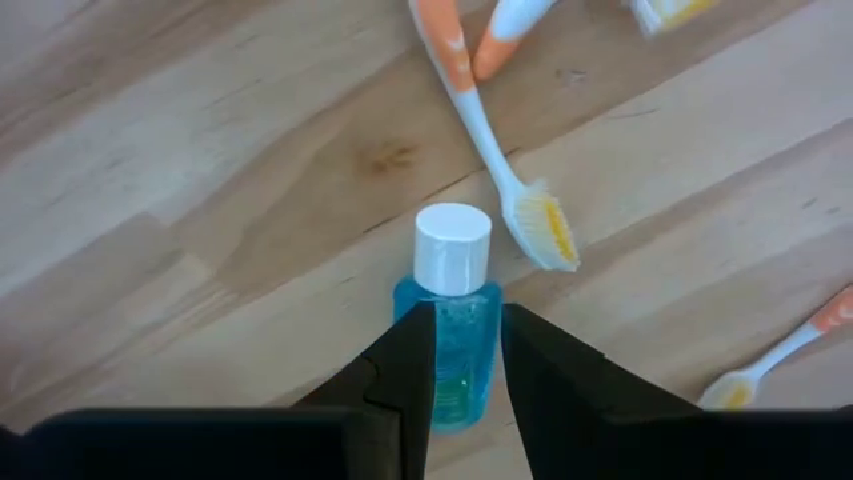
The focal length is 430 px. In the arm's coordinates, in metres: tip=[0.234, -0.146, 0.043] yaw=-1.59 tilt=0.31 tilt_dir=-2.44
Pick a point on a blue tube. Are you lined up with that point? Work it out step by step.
Blue tube: pixel (451, 320)
Spot straight below the gripper: (456, 284)
Offset right in the picture ~ -0.002 m
Offset up in the picture ~ -0.010 m
Picture right, in the arm's axes = (cos(yaw), sin(yaw)) = (cos(-1.59), sin(-1.59)) = (-0.019, -1.000)
Picture up, in the arm's axes = (-sin(yaw), cos(yaw)) = (1.000, -0.019)
Move = offset right * picture right + offset up * picture up = -0.002 * (-0.019, -1.000) + (-0.010) * (1.000, -0.019) = (-0.010, 0.002) m
Target = tip + move = (0.234, -0.146) + (-0.010, 0.002) = (0.224, -0.144) m
Distance to move = sqrt((-0.010)**2 + 0.002**2) = 0.010 m
Lined up (within 0.02 m)? 0.010 < 0.02, so yes
